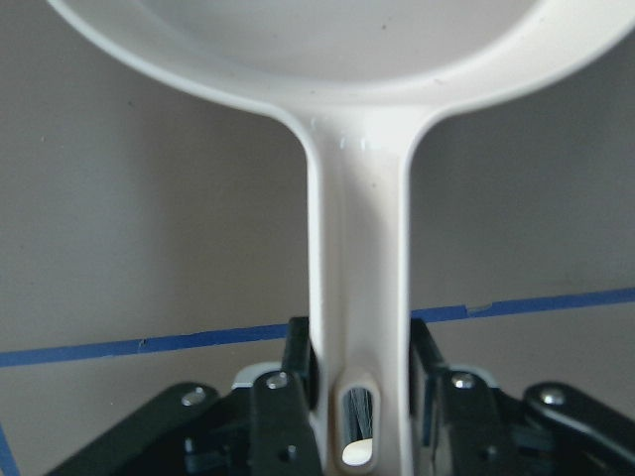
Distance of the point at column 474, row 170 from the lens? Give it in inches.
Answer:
10 in
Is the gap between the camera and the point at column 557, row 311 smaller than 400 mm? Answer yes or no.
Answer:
yes
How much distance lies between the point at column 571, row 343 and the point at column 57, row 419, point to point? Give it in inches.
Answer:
12 in
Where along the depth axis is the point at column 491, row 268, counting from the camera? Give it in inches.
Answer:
11 in
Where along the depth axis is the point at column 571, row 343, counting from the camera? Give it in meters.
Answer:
0.29 m
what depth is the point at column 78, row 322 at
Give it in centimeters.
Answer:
25 cm
